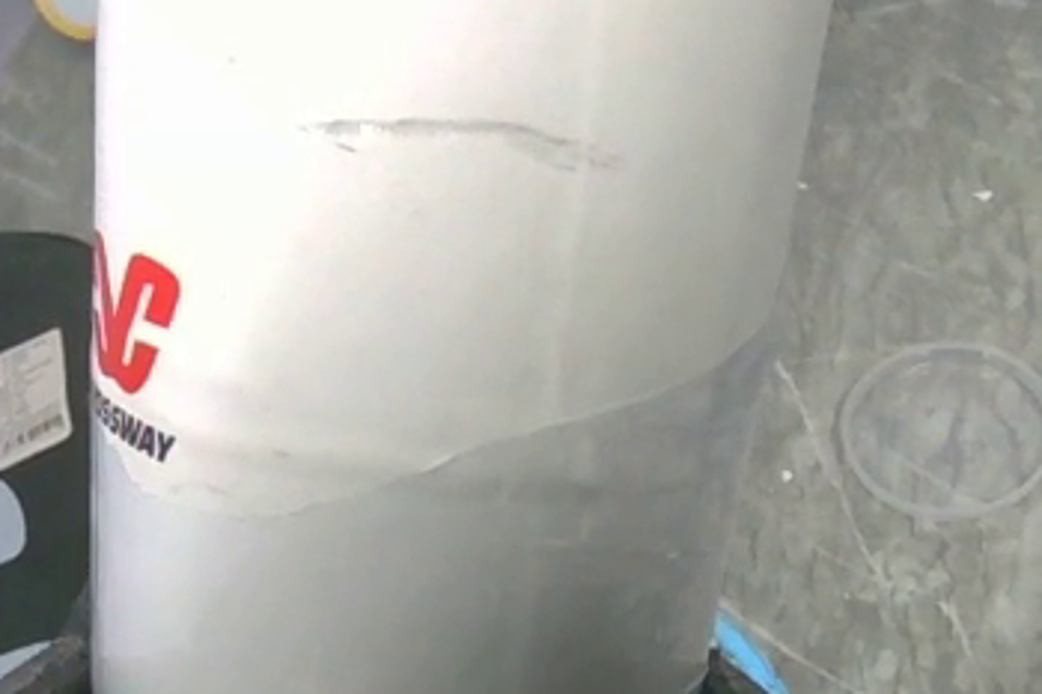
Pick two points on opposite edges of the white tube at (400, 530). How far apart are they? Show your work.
True size ≈ 5.3 cm
Edge pixels: (99, 521), (721, 540)
Apparent size = sqrt((721 - 99)^2 + (540 - 521)^2) = 622 px
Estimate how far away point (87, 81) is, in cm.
64.7
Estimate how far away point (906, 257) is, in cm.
45.7
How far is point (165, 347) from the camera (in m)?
0.099
